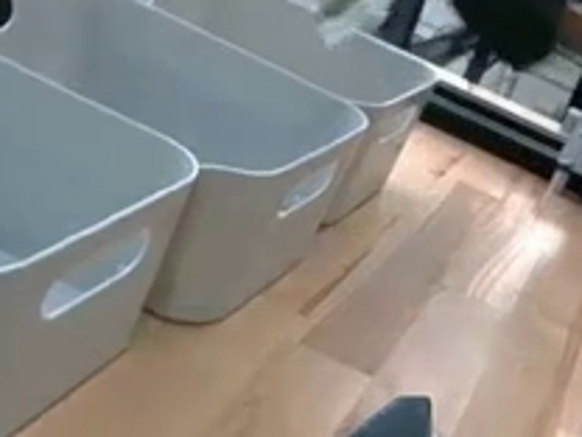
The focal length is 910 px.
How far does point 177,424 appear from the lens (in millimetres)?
347

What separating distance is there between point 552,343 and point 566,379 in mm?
34

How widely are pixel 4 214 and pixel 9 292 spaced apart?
146mm

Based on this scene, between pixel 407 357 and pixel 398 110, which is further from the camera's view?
pixel 398 110

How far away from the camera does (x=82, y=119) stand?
0.38 metres

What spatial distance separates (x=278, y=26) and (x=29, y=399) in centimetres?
36.6

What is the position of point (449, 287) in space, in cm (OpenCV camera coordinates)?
(9.1, 3.9, 51.3)

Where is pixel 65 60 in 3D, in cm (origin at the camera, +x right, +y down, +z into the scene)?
(-12.0, -8.6, 54.3)

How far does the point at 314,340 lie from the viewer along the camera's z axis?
16.71 inches

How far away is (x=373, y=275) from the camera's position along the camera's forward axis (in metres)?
0.50

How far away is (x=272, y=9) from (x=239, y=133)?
0.492 ft

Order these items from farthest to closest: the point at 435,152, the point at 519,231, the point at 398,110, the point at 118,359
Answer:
the point at 435,152 → the point at 519,231 → the point at 398,110 → the point at 118,359

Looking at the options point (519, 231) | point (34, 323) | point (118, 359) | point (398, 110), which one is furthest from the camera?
point (519, 231)

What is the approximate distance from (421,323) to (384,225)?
0.351 feet

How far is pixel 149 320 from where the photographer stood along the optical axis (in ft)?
1.32

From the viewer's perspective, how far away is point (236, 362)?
39.2 centimetres

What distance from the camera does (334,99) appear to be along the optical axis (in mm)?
478

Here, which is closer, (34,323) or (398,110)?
(34,323)

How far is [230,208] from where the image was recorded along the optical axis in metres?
0.38

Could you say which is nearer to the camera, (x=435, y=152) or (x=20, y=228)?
(x=20, y=228)

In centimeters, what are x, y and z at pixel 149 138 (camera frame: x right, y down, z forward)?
(-5.2, -3.0, 37.2)

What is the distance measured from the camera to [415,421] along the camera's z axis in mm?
96

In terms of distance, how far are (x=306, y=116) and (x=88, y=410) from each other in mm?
207
